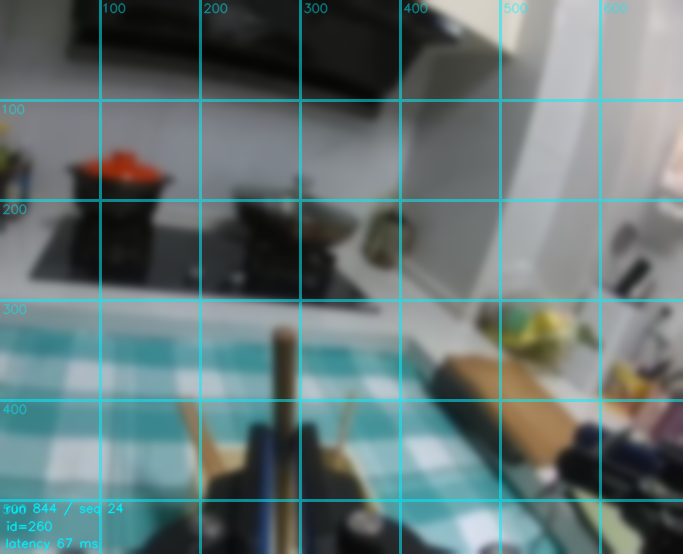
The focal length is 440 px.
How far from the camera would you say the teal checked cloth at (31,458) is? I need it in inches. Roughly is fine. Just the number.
15
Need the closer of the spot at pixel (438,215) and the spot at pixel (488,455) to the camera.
spot at pixel (488,455)
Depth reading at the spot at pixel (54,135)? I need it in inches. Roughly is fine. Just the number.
38
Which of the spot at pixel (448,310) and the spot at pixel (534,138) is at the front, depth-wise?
spot at pixel (534,138)
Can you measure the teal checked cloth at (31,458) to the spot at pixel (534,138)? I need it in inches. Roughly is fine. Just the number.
46
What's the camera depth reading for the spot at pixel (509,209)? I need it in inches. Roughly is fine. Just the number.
41
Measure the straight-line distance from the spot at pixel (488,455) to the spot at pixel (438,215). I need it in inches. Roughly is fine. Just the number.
29
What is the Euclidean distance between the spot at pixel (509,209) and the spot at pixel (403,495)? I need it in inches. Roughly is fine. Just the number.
29
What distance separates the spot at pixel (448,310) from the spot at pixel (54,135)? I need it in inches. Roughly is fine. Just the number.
46
